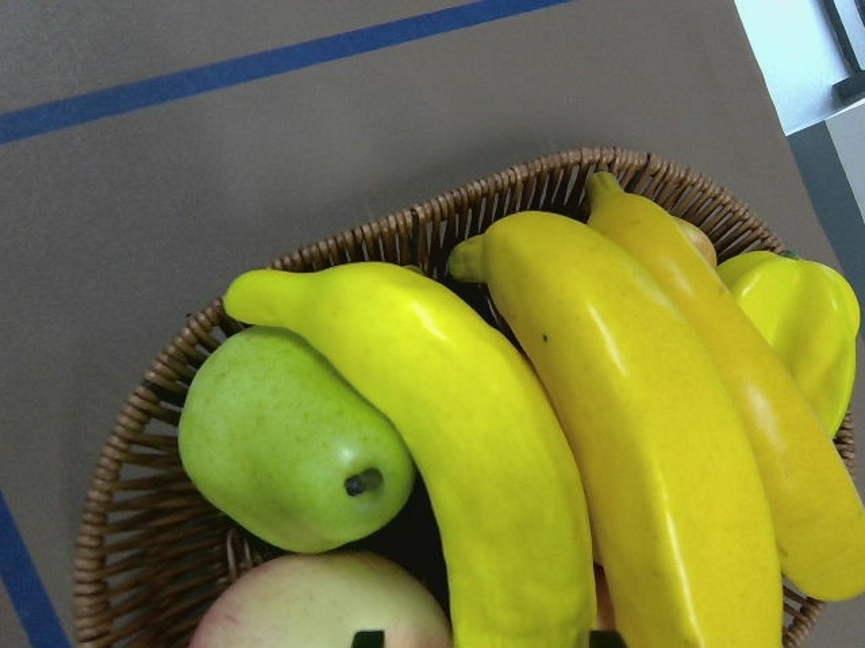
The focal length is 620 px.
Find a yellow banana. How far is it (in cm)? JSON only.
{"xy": [629, 374], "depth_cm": 14.7}
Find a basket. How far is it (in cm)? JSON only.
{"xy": [157, 552], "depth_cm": 19.5}
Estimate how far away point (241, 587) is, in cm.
17.4
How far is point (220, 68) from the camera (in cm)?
24.2
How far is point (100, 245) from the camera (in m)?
0.222
